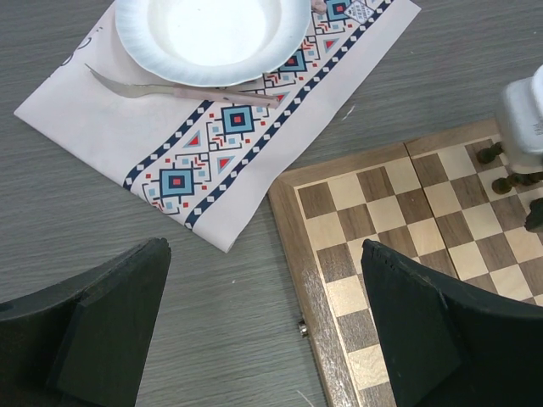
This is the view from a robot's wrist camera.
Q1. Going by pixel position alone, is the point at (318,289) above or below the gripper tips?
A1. Below.

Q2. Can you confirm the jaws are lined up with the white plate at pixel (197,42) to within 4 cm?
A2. No.

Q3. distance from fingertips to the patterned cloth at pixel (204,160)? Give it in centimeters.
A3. Around 21.9 cm.

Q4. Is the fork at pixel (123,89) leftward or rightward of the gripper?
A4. Left.

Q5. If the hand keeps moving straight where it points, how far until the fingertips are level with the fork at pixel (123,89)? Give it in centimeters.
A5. Around 24.8 cm.

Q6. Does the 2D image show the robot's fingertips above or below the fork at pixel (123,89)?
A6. Below.

